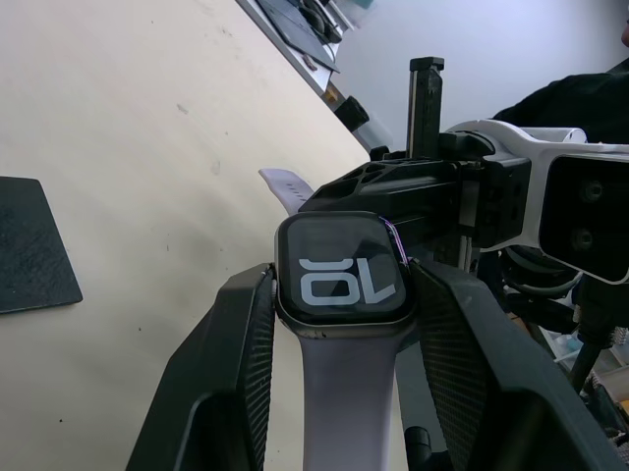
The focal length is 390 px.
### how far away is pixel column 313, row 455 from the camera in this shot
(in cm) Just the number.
10.1

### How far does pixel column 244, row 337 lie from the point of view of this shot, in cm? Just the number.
6.8

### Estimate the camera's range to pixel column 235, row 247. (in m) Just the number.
0.245

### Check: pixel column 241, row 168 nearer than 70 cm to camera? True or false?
true

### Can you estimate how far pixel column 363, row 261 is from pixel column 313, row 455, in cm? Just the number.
5.3

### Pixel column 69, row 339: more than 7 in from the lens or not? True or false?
false

